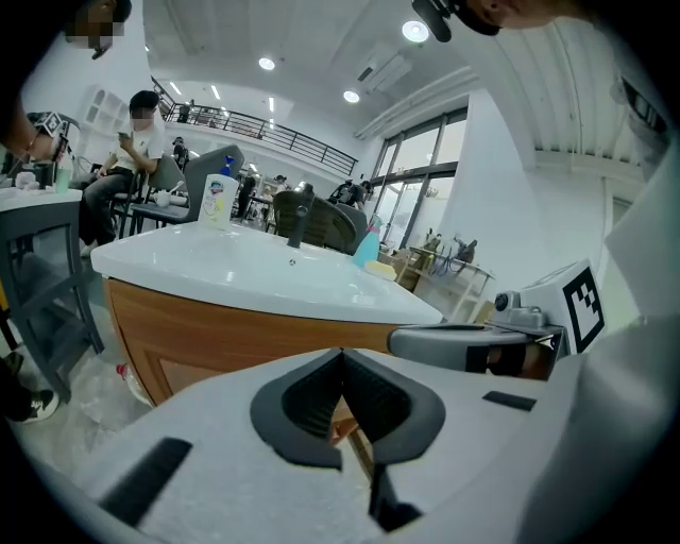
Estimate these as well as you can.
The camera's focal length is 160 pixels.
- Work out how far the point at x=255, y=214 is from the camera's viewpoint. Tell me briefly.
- Looks like 4.4 m.
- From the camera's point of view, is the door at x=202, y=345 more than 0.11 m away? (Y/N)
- Y
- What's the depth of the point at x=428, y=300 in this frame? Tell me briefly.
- Roughly 2.2 m from the viewpoint.
